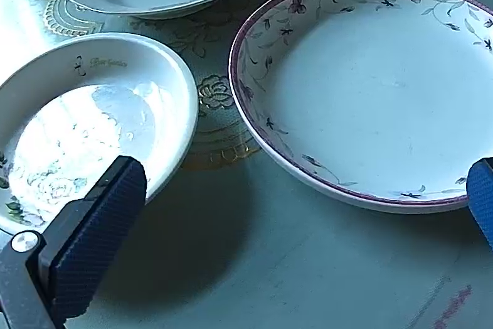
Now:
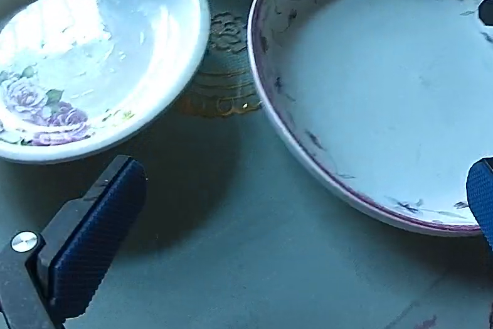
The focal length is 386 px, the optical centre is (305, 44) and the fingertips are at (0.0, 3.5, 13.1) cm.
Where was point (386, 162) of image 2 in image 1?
[382, 162]
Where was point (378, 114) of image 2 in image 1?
[365, 124]
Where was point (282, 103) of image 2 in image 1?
[277, 138]
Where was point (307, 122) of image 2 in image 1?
[303, 148]
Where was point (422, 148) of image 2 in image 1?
[413, 141]
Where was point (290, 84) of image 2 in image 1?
[280, 120]
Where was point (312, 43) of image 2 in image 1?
[291, 80]
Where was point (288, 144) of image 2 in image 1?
[291, 171]
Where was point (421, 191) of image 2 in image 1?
[422, 178]
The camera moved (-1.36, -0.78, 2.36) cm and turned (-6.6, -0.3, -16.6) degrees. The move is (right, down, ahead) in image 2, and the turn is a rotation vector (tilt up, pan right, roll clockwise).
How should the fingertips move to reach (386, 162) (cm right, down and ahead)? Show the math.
Same point in image 1: (382, 162)
Lens distortion: small
Corrected for the turn = (382, 162) rotated by (6.6, 0.3, 16.6) degrees = (352, 132)
Disparity in x = 352 - 386 = -34 px
Pixels from centre = 352 - 305 = 47 px
Depth = (focal length · move right - pixels from centre · move ahead) / disparity = (386 · (-1.36) - 47 · 2.36) / (-34) = (-524.96 - 110.92) / (-34) = -635.88 / (-34) = 18.7 cm
Right of the camera ≈ 4.1 cm
Down from the camera ≈ 6.0 cm
Offset = (right, down, depth) - fingertips = (4.1, 6.0, 18.7) - (0.0, 3.5, 13.1) = (4.1, 2.5, 5.6) cm
Is that point where the fingertips would close? no
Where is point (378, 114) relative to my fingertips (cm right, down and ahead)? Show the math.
Same point in image 1: (365, 124)
Lens distortion: small
Corrected for the turn = (365, 124) rotated by (6.6, 0.3, 16.6) degrees = (347, 93)
Disparity in x = 347 - 378 = -31 px
Pixels from centre = 347 - 305 = 42 px
Depth = (focal length · move right - pixels from centre · move ahead) / disparity = (386 · (-1.36) - 42 · 2.36) / (-31) = (-524.96 - 99.12) / (-31) = -624.08 / (-31) = 20.1 cm
Right of the camera = (x - centre x) · depth / focal length = (378 - 305) · 20.1 / 386 = 3.8 cm
Down from the camera = (y - centre y) · depth / focal length = (114 - 44) · 20.1 / 386 = 3.6 cm
Offset = (right, down, depth) - fingertips = (3.8, 3.6, 20.1) - (0.0, 3.5, 13.1) = (3.8, 0.1, 7.0) cm
Is that point where the fingertips would close? no
